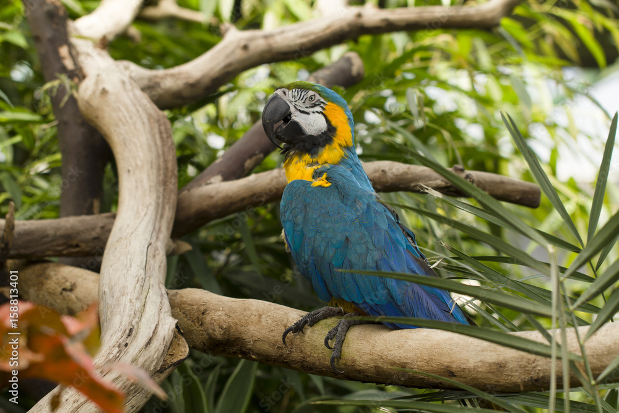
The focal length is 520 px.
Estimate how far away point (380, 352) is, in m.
0.518
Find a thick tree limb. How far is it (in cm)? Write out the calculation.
Pixel: (377, 173)
Edge pixels: (179, 200), (535, 186)
Size in the image = √((535 − 179)² + (200 − 186)²) = 356 px
Real size ≈ 52.0 cm
Distance from the camera = focal length × real size / size in the image = 520 × 52.0 / 356 = 76.0 cm
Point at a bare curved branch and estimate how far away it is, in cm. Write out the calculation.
Pixel: (259, 139)
Edge pixels: (180, 192), (359, 56)
Size in the image = √((359 − 180)² + (192 − 56)²) = 225 px
Real size ≈ 38.1 cm
Distance from the camera = focal length × real size / size in the image = 520 × 38.1 / 225 = 88.1 cm
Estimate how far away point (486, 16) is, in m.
1.045
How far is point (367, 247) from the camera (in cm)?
57.9
